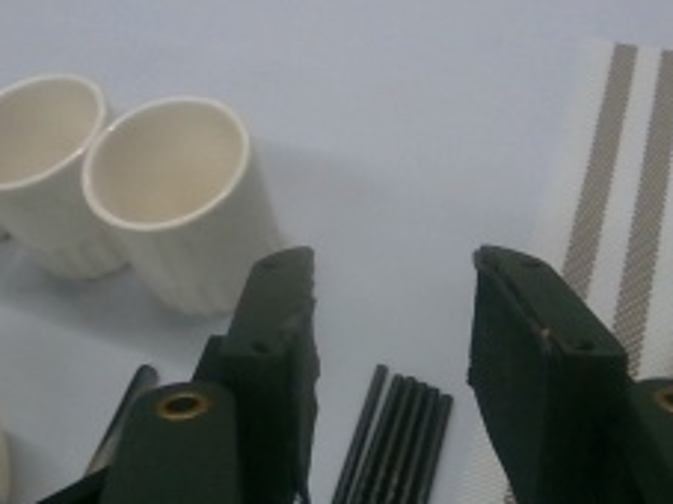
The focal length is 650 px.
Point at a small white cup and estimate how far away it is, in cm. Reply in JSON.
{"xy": [173, 182], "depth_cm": 26.7}
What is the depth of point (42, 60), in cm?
39.1
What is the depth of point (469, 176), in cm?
29.4
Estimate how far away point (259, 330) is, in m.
0.081
